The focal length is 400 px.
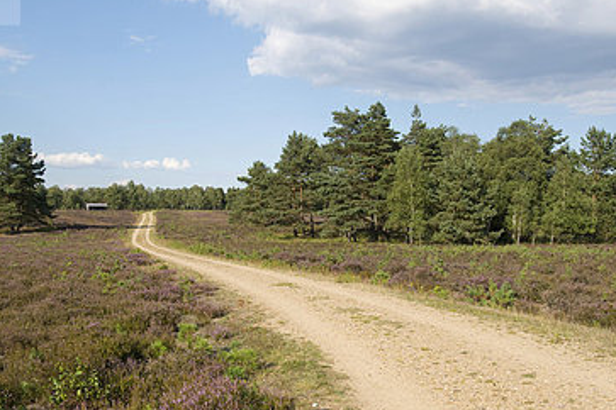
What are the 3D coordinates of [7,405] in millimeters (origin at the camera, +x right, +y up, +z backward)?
(-4433, -2966, -5276)

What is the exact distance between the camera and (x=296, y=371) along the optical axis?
8072 mm

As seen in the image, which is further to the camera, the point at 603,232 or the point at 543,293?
the point at 603,232

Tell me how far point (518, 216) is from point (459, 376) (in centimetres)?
4605

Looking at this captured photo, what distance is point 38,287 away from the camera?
14142 millimetres

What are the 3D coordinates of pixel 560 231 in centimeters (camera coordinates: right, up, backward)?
(2790, -325, -4731)

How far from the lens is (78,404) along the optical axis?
18.0 ft

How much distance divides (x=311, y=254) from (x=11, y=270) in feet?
58.4

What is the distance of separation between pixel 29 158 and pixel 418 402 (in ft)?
215

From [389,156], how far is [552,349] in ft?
122

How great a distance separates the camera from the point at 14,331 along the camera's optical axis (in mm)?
8594

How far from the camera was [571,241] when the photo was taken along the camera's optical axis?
51.2m

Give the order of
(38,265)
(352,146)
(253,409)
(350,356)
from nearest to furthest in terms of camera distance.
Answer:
(253,409) < (350,356) < (38,265) < (352,146)

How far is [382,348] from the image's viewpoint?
948cm

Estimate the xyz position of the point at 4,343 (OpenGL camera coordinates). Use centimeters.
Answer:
(-672, -306, -802)

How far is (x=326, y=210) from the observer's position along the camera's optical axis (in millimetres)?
43695

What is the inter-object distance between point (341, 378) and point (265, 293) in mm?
8611

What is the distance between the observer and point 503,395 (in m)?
6.99

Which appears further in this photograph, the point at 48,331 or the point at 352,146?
the point at 352,146

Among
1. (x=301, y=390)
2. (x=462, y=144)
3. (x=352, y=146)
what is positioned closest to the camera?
(x=301, y=390)

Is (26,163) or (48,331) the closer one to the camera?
(48,331)

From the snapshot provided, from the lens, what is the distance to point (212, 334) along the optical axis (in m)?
10.3

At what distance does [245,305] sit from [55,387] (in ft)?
27.2
